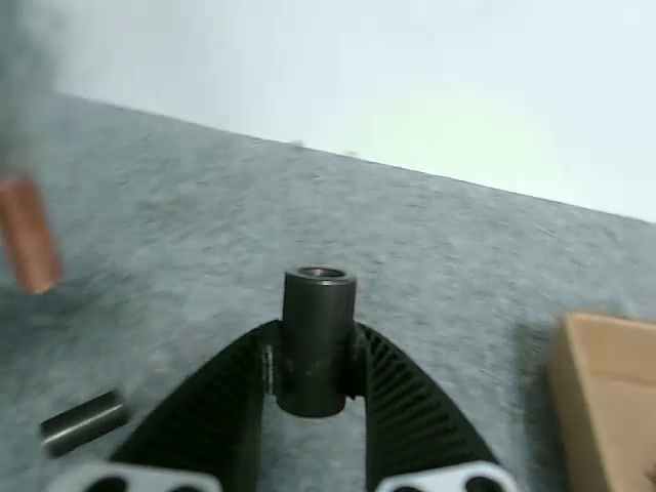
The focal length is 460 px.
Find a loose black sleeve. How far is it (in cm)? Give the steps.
Pixel: (83, 422)
Opposite edges: (75, 406), (92, 440)
Size in pixels = sqrt((92 - 75)^2 + (440 - 406)^2) = 38 px
Physical size ≈ 1.7 cm
Depth = focal length * physical size / size in pixels = 460 * 1.7 / 38 = 20.6 cm
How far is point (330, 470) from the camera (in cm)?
20.8
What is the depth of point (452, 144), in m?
0.44
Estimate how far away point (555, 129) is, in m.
0.40
